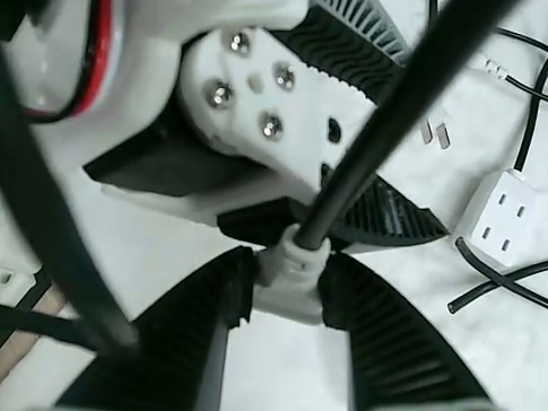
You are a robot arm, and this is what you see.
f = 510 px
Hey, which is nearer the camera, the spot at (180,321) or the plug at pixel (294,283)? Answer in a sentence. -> I'd say the spot at (180,321).
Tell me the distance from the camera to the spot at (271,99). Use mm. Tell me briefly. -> Somewhere near 104 mm.
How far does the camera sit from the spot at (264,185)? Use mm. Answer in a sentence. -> It's roughly 121 mm from the lens.
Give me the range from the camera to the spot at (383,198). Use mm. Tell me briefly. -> Close to 152 mm.
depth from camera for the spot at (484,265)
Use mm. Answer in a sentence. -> It's roughly 262 mm from the lens.
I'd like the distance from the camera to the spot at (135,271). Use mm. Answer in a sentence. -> It's about 255 mm away.
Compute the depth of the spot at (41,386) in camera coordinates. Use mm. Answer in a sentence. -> It's about 235 mm away.
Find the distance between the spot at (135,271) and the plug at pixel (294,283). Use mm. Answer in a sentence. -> My estimate is 147 mm.
